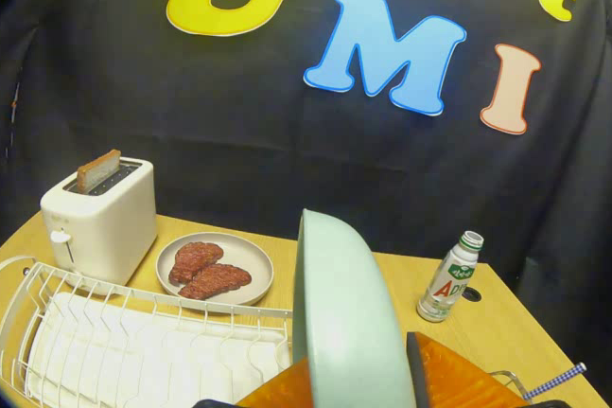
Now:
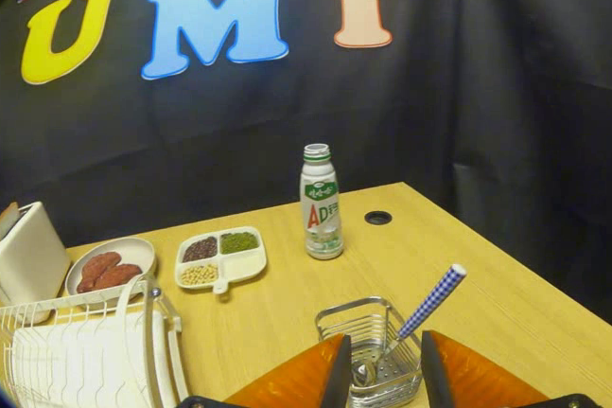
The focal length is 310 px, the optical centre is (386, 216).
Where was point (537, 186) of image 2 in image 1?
[589, 294]
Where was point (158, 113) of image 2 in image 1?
[302, 123]
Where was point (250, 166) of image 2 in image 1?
[365, 205]
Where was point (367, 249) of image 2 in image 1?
[463, 320]
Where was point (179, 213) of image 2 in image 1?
[286, 226]
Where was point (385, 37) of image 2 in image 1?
[521, 127]
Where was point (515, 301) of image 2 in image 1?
[560, 389]
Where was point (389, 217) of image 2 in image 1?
[478, 296]
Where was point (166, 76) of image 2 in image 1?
[326, 89]
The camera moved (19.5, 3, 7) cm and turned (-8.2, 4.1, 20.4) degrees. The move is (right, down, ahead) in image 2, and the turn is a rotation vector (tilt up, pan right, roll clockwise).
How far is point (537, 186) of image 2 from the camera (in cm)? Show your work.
In image 1: (589, 294)
Lens distortion: too large to triangulate
Estimated depth ≈ 78.5 cm
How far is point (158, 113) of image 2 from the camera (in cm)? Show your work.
In image 1: (302, 123)
Lens distortion: too large to triangulate
Estimated depth ≈ 51.1 cm
